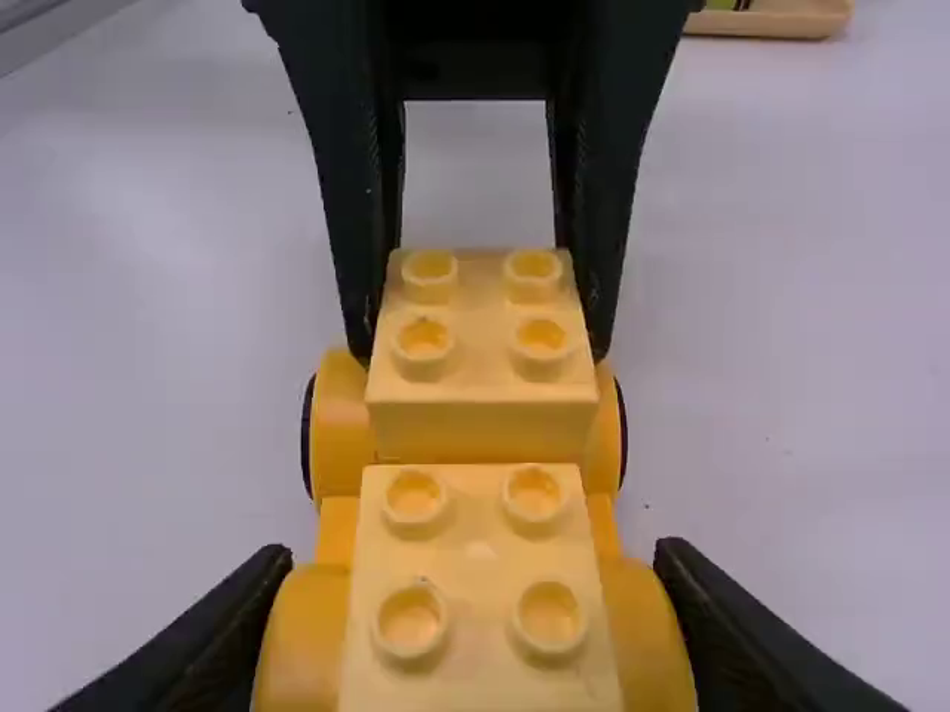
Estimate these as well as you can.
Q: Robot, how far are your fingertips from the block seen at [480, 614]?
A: roughly 2.5 centimeters
